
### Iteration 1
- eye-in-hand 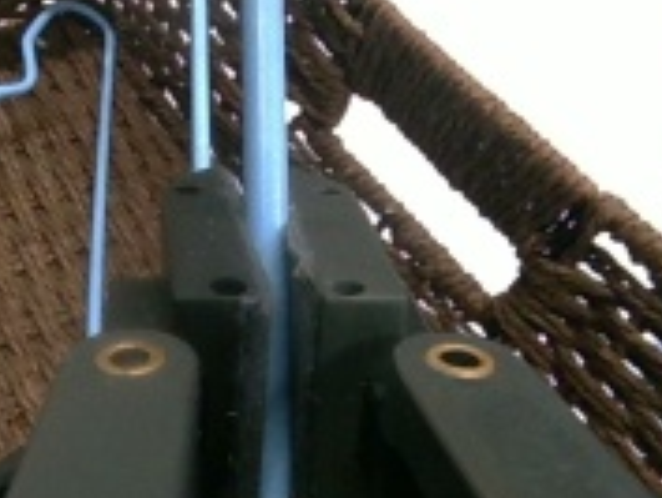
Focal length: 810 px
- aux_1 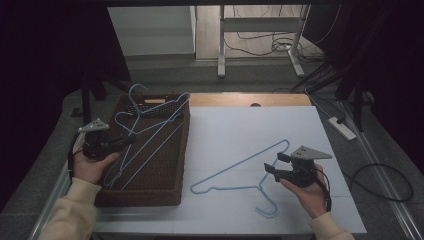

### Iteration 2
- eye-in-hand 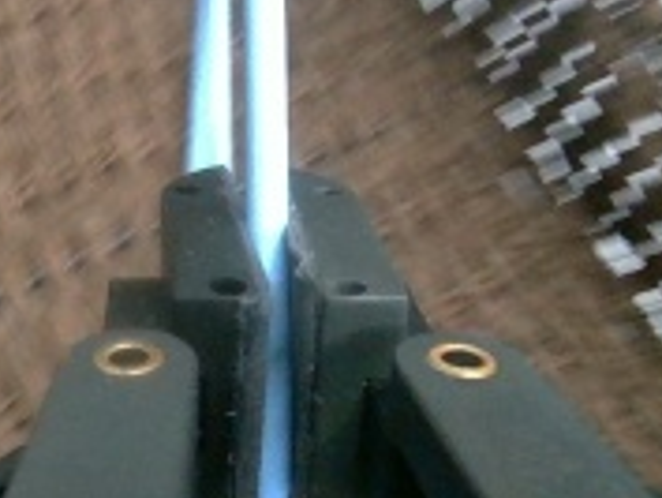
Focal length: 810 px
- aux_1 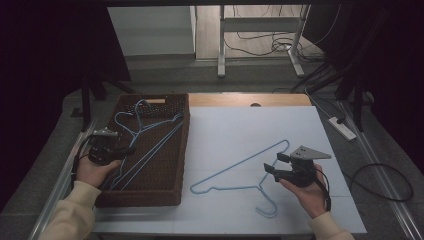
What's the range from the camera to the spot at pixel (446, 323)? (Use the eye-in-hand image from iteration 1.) about 26.0 centimetres
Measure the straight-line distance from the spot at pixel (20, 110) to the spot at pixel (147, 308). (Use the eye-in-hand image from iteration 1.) about 25.6 centimetres
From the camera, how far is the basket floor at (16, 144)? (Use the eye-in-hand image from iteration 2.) about 20.2 centimetres
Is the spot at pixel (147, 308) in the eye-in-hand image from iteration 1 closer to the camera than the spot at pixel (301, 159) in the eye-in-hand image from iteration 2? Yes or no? yes
